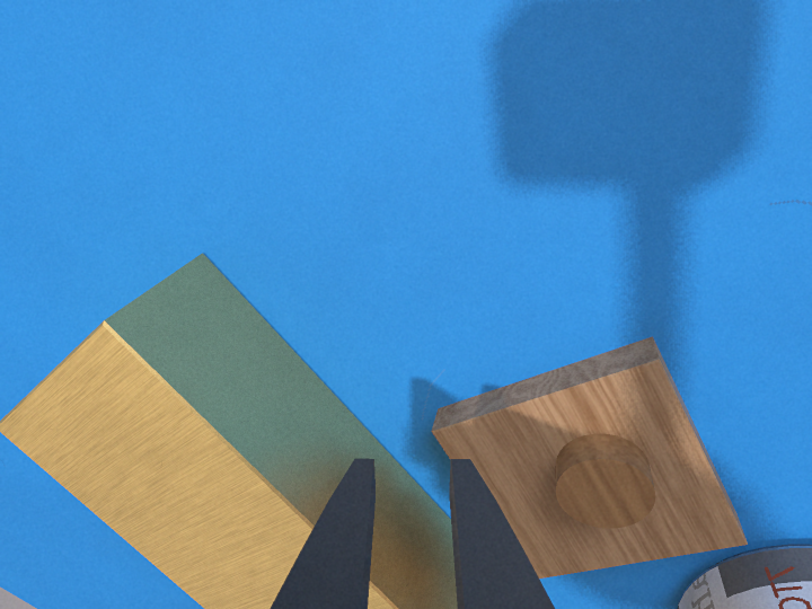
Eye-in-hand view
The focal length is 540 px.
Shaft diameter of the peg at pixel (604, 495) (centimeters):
2.9 centimeters
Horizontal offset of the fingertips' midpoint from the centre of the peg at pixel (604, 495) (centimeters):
5.9 centimeters
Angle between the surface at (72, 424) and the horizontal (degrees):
0°
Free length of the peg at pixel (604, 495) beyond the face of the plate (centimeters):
1.2 centimeters
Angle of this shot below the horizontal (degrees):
59°
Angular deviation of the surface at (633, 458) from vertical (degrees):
0°
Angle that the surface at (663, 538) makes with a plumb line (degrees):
90°
